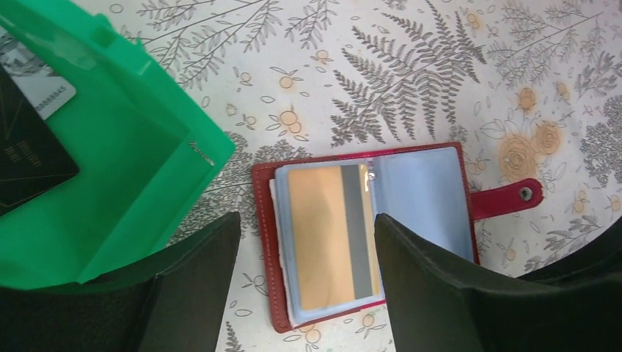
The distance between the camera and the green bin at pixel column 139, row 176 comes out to 18 cm.
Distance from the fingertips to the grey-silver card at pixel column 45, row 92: 16 cm.
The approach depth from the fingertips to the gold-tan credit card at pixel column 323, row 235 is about 2 cm.
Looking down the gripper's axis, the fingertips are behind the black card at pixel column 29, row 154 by 3 cm.
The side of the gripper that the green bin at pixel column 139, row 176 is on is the left.
